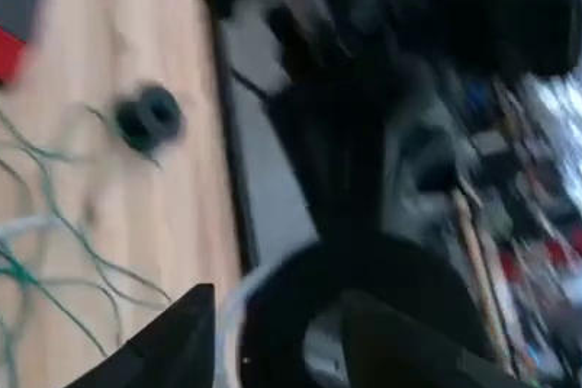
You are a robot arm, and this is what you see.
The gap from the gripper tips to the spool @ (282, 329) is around 0.03 metres.
